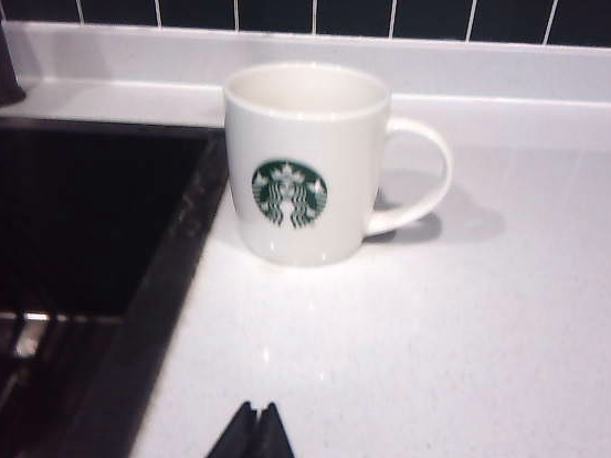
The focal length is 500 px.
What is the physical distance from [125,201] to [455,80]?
0.35m

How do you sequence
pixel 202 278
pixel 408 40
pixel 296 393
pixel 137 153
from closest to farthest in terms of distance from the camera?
1. pixel 296 393
2. pixel 202 278
3. pixel 137 153
4. pixel 408 40

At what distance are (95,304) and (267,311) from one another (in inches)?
12.34

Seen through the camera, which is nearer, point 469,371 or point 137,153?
point 469,371

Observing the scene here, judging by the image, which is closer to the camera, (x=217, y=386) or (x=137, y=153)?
(x=217, y=386)

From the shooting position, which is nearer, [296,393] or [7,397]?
[296,393]

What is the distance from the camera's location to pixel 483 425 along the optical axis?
0.653 feet

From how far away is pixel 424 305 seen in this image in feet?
0.84

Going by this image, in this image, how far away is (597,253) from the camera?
0.988 ft

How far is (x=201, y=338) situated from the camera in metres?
0.23

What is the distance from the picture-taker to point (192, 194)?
0.34 meters

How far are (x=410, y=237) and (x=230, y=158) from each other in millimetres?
121

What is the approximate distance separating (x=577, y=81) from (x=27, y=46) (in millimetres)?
564

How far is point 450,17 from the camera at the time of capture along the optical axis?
0.50 meters

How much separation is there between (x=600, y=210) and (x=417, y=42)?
257 millimetres

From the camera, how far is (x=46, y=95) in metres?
0.49

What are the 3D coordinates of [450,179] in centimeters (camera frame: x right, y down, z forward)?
(7.7, -2.6, 26.7)

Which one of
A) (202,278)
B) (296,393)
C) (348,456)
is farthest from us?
(202,278)

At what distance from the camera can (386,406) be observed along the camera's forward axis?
0.20 metres

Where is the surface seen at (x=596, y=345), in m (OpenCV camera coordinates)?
(0.137, 0.055, 0.237)

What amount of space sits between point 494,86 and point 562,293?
0.32m

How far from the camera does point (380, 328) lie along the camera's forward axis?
242 millimetres

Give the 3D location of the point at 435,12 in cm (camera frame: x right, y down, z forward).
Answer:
(12.9, -21.4, 49.7)
